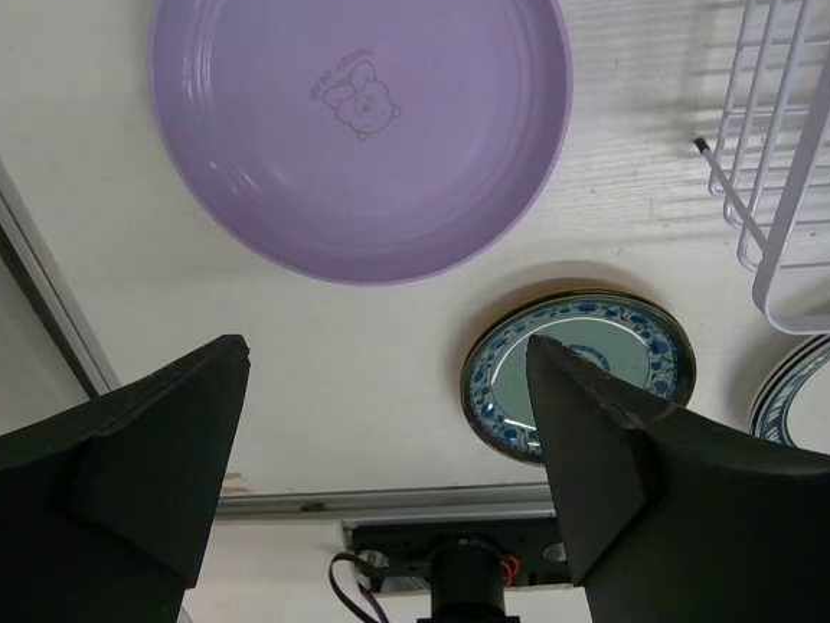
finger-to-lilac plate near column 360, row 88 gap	180 millimeters
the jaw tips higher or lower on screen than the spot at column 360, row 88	lower
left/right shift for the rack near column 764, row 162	right 167 millimeters
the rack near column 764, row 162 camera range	250 millimeters
